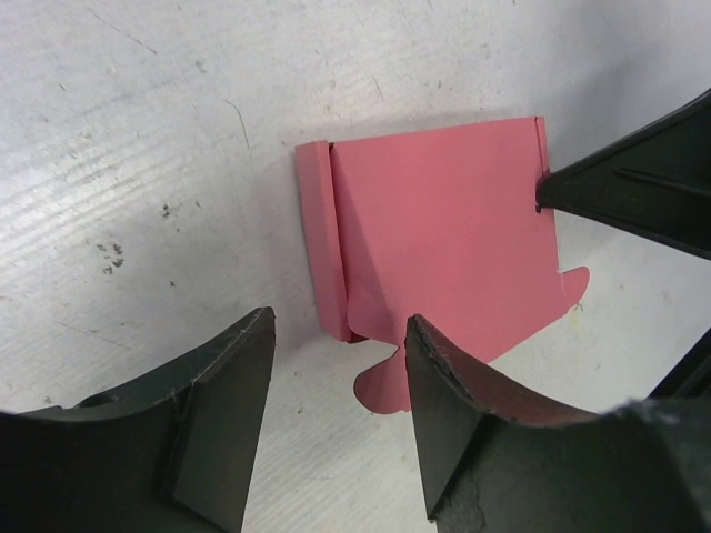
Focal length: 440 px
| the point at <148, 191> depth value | 6.5 inches. |
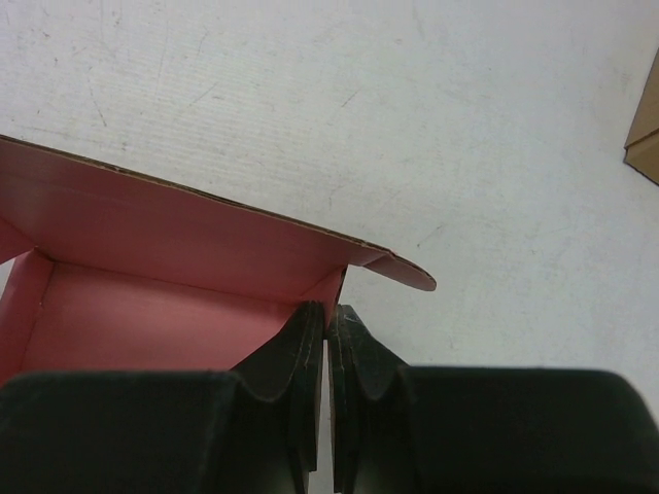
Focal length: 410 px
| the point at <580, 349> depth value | 9.5 inches. |
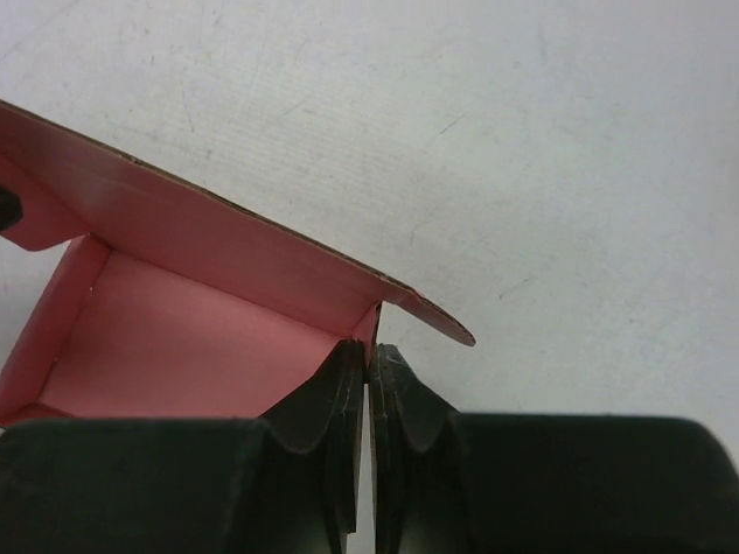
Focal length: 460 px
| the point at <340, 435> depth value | 3.0 inches. |
